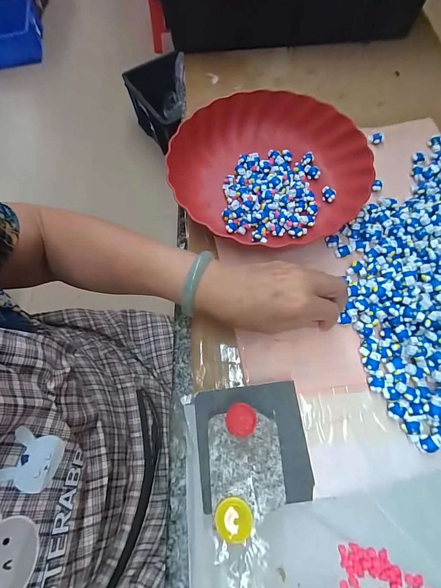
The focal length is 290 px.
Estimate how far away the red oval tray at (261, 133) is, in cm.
37.7
